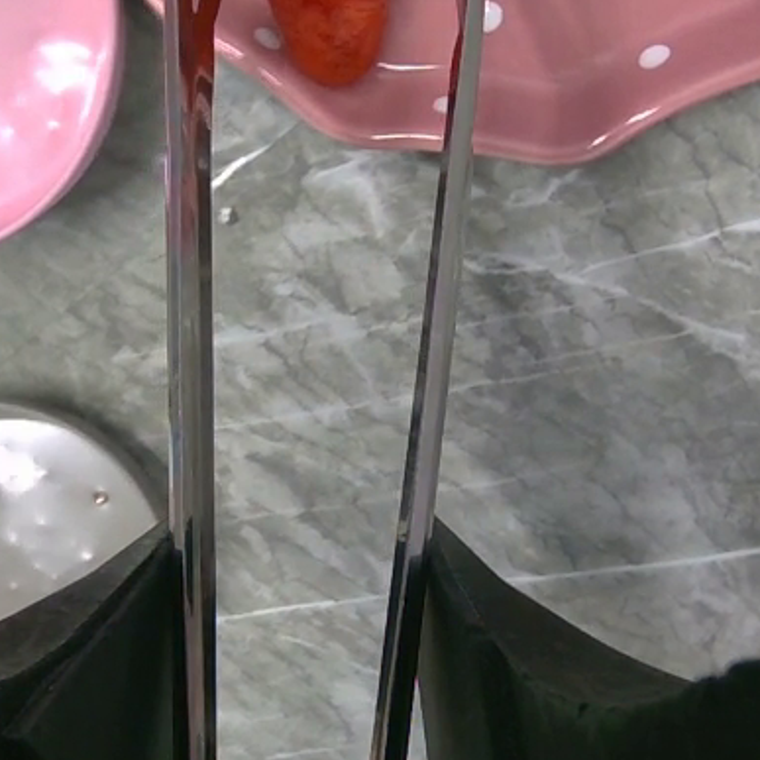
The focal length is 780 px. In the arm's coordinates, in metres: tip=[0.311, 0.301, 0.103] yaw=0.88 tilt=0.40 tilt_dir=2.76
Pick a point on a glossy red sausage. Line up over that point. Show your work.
Glossy red sausage: pixel (326, 4)
Spot straight below the gripper: (355, 350)
Error right in the picture ≈ -0.003 m
Error up in the picture ≈ 0.090 m
Picture right, in the arm's axes = (cos(yaw), sin(yaw)) = (cos(0.88), sin(0.88)) = (0.637, 0.771)
Picture up, in the arm's axes = (-sin(yaw), cos(yaw)) = (-0.771, 0.637)
Move = error right × picture right + error up × picture up = -0.003 × (0.637, 0.771) + 0.090 × (-0.771, 0.637) = (-0.071, 0.055) m
Goal = tip + move = (0.311, 0.301) + (-0.071, 0.055) = (0.240, 0.356) m
Distance to move = √((-0.071)² + 0.055²) = 0.090 m
Already lined up (within 0.02 m)? 0.090 ≥ 0.02, so no
